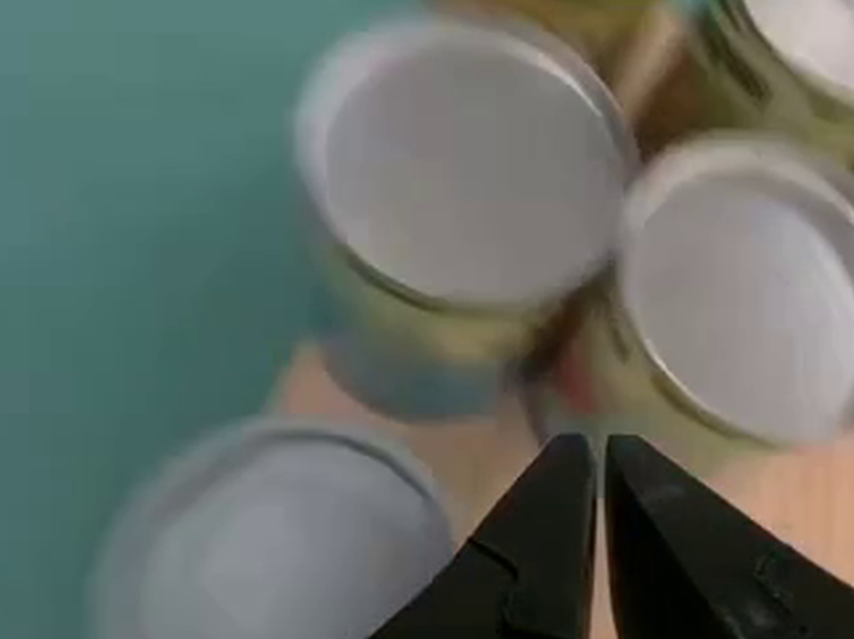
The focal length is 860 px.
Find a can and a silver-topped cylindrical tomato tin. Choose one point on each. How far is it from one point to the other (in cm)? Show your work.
Can: at (465, 141), depth ~ 16.9 cm
Silver-topped cylindrical tomato tin: at (746, 330), depth ~ 16.9 cm
Offset in the image plane ~ 6.6 cm
Depth offset = 16.9 - 16.9 = 0.0 cm
Straight-line distance = sqrt(offset in the image plane**2 + depth offset**2) = sqrt(6.6**2 + 0.0**2) = 6.6 cm
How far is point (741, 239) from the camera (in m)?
0.176
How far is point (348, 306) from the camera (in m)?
0.176
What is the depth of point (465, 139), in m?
0.169
